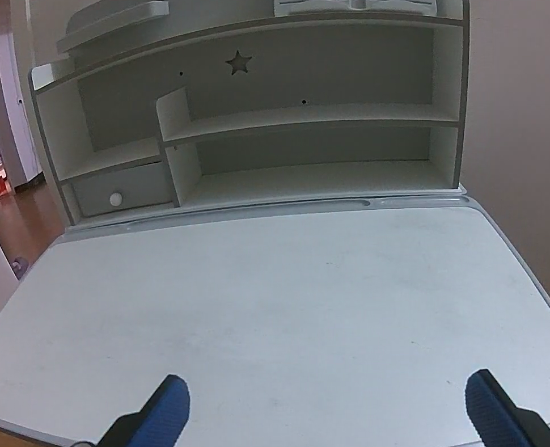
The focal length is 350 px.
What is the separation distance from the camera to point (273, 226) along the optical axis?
0.507m

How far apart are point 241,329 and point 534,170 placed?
2.564 feet

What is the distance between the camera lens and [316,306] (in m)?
0.350

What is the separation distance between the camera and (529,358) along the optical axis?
23.8cm

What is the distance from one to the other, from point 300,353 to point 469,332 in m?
0.165

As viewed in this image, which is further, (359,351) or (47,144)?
(47,144)

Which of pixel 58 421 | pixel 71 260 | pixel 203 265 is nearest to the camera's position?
pixel 58 421

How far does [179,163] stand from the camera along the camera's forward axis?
24.65 inches

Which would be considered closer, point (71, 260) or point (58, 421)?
point (58, 421)

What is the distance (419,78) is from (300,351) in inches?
22.16

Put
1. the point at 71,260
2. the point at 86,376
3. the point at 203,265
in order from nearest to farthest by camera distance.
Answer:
the point at 86,376 < the point at 203,265 < the point at 71,260

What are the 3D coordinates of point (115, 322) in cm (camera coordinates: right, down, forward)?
(-19.5, 10.9, 37.5)

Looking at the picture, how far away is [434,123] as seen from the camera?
19.86 inches

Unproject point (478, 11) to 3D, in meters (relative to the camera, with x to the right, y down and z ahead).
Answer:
(0.380, -0.462, 0.525)

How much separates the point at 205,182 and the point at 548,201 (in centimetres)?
84.4

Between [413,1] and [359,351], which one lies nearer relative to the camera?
[359,351]

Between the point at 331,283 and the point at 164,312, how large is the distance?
19.6 cm

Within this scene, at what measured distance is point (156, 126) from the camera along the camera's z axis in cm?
55.0

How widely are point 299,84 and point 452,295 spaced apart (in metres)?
0.485

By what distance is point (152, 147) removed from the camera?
0.633 metres

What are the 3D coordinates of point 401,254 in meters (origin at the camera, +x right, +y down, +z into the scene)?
(0.155, 0.036, 0.407)

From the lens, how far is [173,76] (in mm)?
646

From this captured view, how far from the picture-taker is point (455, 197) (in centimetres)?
52.2
